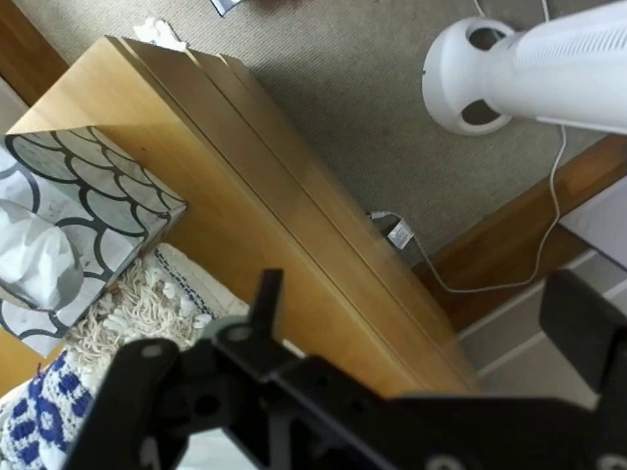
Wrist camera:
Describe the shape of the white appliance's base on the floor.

It is a rounded, ring-like base with openings cut through it.

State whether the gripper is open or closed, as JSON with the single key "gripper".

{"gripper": "open"}

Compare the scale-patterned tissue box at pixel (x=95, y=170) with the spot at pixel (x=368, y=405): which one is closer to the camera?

The spot at pixel (x=368, y=405) is nearer the lens.

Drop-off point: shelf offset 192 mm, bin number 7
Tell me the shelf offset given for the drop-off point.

The shelf offset for the drop-off point is 192 mm.

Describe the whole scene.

The camera looks down past a black gripper at a light wooden piece of furniture holding a patterned tissue box and a fringed textile with blue and white patterning. Beyond it is a greyish carpet, where a white appliance stands with a white cable running nearby.

